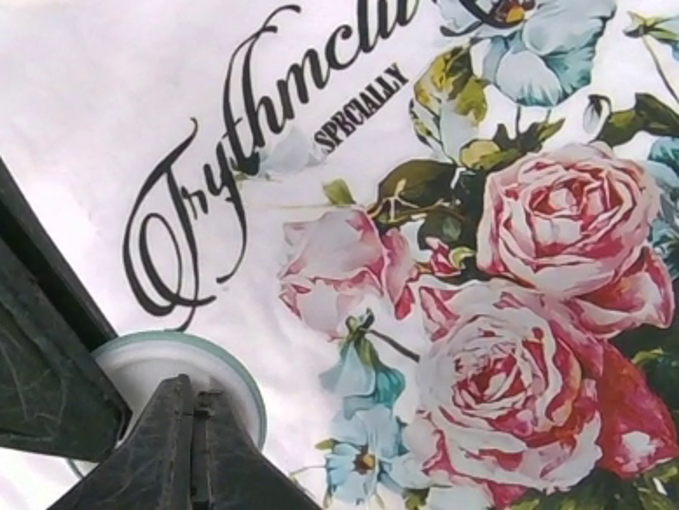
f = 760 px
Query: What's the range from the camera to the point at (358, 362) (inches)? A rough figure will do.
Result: I'd estimate 11 in.
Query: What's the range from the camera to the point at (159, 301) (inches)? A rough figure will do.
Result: I'd estimate 12 in.
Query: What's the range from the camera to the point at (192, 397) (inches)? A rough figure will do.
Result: I'd estimate 5 in.
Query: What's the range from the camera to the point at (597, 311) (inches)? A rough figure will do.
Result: I'd estimate 11 in.
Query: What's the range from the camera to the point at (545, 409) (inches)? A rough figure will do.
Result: I'd estimate 11 in.
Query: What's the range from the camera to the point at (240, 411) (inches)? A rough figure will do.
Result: I'd estimate 6 in.
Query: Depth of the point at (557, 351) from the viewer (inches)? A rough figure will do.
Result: Roughly 11 in.
